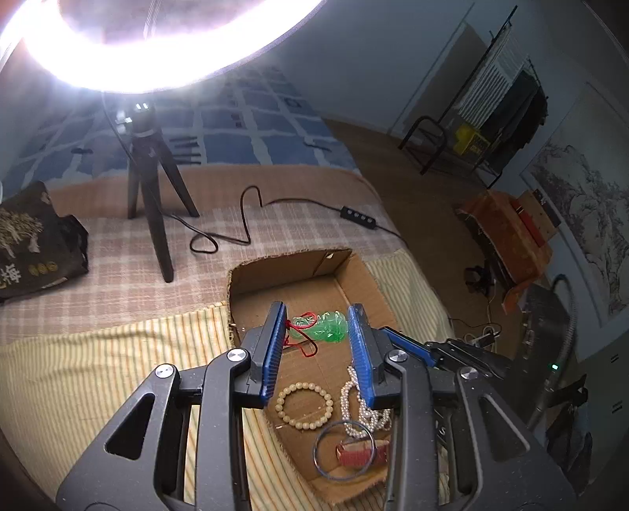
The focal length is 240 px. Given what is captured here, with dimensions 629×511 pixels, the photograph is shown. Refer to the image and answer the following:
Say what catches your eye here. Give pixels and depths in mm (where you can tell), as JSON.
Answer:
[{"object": "tripod", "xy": [151, 189], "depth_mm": 198}, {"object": "open cardboard box", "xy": [275, 271], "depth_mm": 276}, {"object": "green pendant", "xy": [327, 331], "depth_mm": 116}, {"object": "bead bracelet", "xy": [304, 407]}, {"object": "striped cloth", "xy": [98, 377]}, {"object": "pearl necklace", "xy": [348, 405]}]

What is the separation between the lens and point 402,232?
1101 mm

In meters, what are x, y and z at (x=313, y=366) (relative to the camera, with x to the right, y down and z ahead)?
(-0.001, 0.137, 0.258)

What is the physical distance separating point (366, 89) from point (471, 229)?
1.240 metres

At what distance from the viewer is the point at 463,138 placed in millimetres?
1599

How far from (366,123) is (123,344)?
201.3 cm

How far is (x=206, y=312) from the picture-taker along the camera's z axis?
0.832 ft

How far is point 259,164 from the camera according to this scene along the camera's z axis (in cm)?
47.0

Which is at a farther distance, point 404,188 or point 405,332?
point 404,188

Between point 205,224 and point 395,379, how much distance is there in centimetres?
32.5

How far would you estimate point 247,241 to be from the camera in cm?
33.5

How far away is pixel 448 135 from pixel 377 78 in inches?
27.04

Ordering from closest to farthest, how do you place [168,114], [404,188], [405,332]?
[405,332], [168,114], [404,188]

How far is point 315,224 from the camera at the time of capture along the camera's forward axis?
40.2 cm

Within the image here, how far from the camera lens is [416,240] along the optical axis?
1.102 meters

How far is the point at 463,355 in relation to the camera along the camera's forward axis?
0.560ft

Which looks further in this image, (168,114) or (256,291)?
(168,114)

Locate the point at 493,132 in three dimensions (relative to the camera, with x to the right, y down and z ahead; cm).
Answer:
(160.6, -103.4, 155.1)
